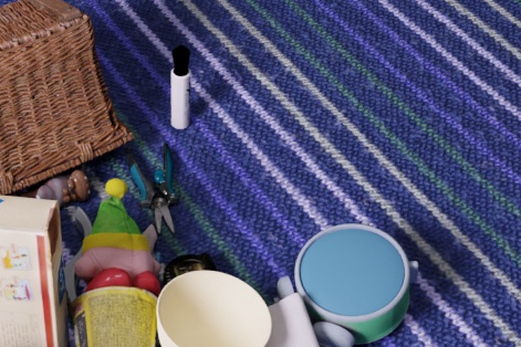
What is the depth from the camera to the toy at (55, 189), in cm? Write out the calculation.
Opposite edges: (19, 195), (85, 173)
Real span across the line of sight: about 8.4 cm
Apparent span = sqrt((85 - 19)^2 + (195 - 173)^2) = 70 px
Focal length: about 1020 px
Depth = focal length * real span / apparent span = 1020 * 8.4 / 70 = 122.4 cm
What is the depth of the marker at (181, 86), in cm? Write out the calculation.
Opposite edges: (180, 45), (179, 129)
Real span across the line of sight: about 10.7 cm
Apparent span = sqrt((180 - 179)^2 + (129 - 45)^2) = 84 px
Depth = focal length * real span / apparent span = 1020 * 10.7 / 84 = 129.9 cm
